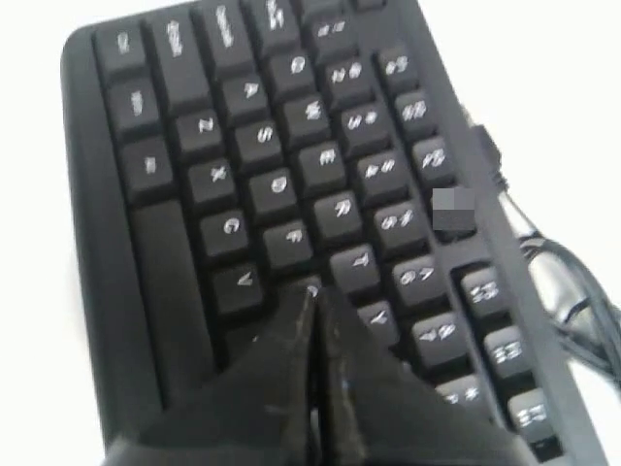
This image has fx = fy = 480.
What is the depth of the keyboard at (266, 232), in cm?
16.4
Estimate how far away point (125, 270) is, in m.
0.157
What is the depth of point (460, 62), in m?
0.209
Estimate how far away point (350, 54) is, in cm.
18.0
